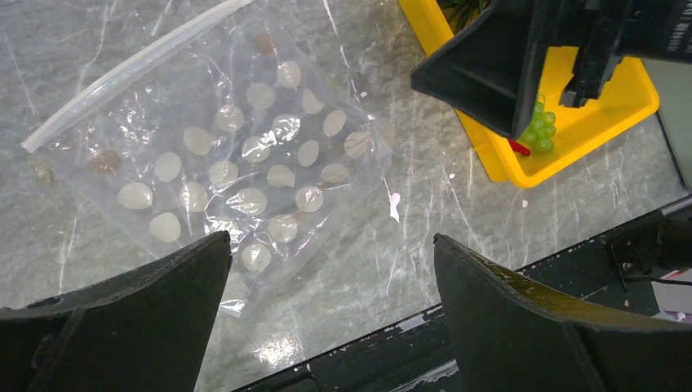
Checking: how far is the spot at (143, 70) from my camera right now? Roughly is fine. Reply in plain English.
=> From the look of it, the spot at (143, 70) is 35 cm from the camera.
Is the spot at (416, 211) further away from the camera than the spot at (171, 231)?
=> Yes
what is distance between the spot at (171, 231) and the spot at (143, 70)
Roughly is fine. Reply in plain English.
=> The real-world distance between the spot at (171, 231) and the spot at (143, 70) is approximately 16 cm.
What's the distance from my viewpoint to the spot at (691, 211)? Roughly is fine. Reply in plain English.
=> Measured from the camera, the spot at (691, 211) is 50 cm away.
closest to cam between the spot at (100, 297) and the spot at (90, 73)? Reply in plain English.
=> The nearer to the camera, of the spot at (100, 297) and the spot at (90, 73), is the spot at (100, 297).
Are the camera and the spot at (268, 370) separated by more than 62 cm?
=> No
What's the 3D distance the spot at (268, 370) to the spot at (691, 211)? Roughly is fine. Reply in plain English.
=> The real-world distance between the spot at (268, 370) and the spot at (691, 211) is approximately 62 cm.
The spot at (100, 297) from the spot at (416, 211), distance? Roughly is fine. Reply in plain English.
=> The segment joining the spot at (100, 297) and the spot at (416, 211) has a length of 35 cm.
